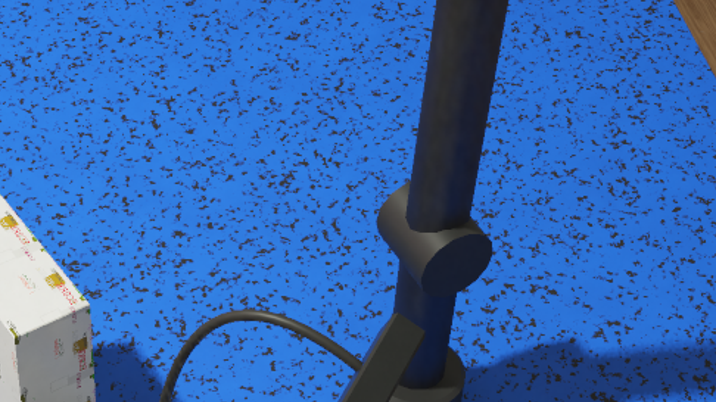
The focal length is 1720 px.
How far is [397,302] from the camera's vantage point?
53.15 inches

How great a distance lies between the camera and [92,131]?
165.0 centimetres

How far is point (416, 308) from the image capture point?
1.333 meters

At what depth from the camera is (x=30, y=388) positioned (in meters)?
1.221

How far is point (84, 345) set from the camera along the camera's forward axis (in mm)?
1230

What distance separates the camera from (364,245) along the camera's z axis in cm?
156.3

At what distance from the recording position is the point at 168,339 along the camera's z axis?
57.61 inches

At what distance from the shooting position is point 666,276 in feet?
5.122

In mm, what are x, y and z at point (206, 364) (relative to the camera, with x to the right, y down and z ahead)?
(-127, 138, 1446)

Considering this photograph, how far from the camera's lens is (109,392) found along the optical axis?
1416mm
